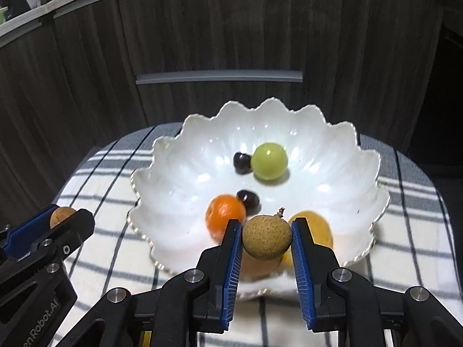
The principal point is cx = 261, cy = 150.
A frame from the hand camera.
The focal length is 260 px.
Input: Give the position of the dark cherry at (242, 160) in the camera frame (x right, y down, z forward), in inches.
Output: (-1.2, 0.1, 13.6)
